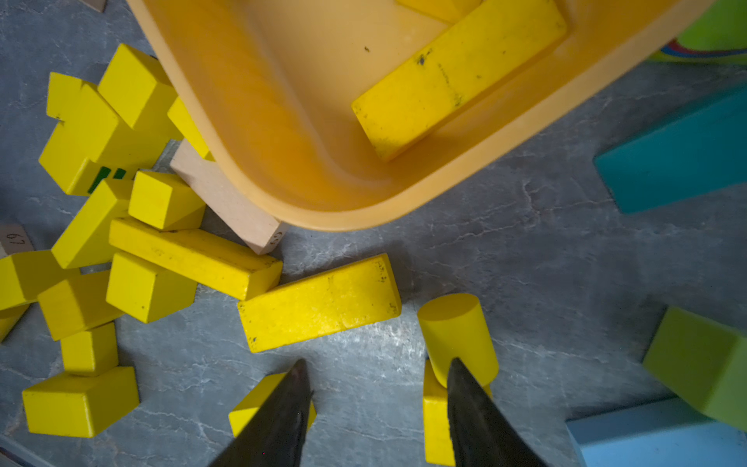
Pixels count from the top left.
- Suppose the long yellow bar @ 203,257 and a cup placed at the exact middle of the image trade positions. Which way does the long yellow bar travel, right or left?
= right
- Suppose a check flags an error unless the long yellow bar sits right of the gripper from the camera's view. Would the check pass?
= no
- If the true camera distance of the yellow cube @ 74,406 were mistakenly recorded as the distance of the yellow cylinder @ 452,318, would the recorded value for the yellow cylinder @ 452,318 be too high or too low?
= too high
